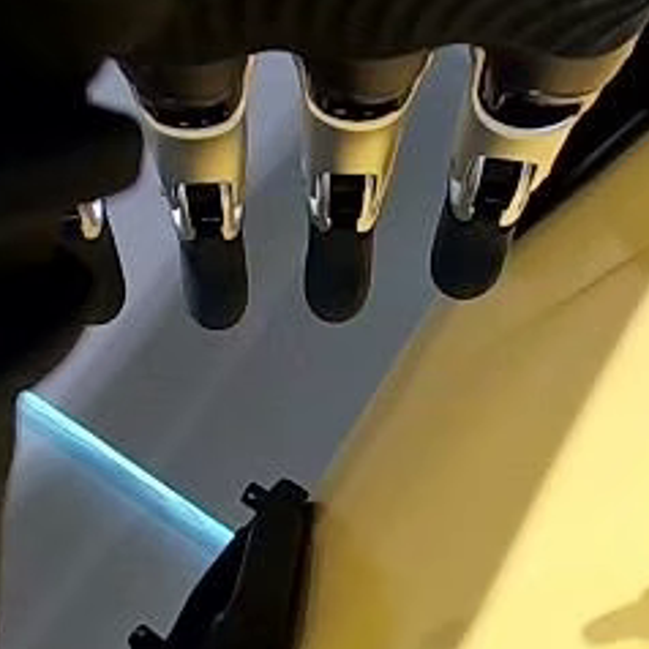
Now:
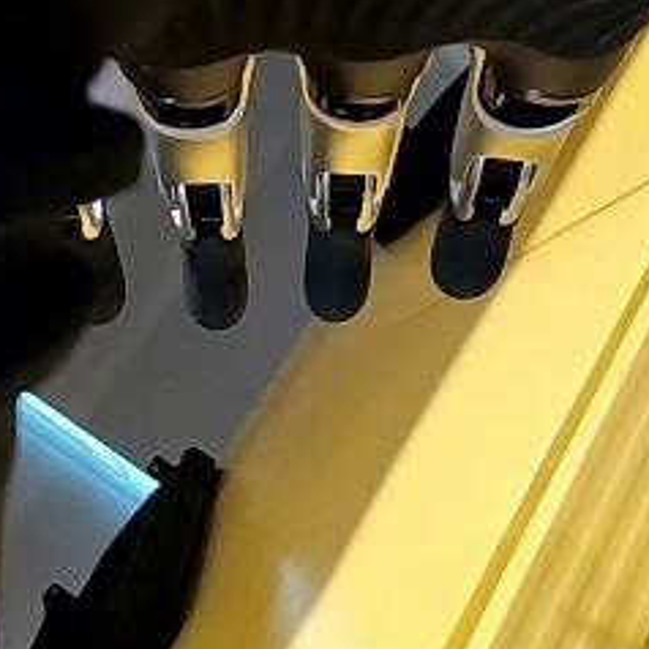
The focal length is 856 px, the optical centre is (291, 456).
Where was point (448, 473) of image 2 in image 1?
[646, 451]
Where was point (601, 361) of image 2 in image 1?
out of view
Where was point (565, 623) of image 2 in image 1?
out of view
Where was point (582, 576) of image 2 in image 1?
out of view
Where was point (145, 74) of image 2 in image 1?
on the gripper
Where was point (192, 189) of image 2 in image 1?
on the gripper
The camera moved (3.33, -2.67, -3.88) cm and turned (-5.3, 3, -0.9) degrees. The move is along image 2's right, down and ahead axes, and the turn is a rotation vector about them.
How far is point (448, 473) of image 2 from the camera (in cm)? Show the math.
In image 1: (646, 451)
Lens distortion: small
Corrected for the turn = (646, 451) rotated by (5.3, -3, 0.9) degrees = (597, 378)
Disparity in x = 597 - 448 = 149 px
Pixels from centre = 597 - 291 = 306 px
Depth = (focal length * move right - pixels from centre * move ahead) / disparity = (856 * 3.33 - 306 * (-3.88)) / 149 = (2850.48 - (-1187.28)) / 149 = 4037.76 / 149 = 27.1 cm
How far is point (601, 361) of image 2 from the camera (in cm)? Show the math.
In image 1: out of view, so can't triangulate
Depth by eye: about 23.2 cm
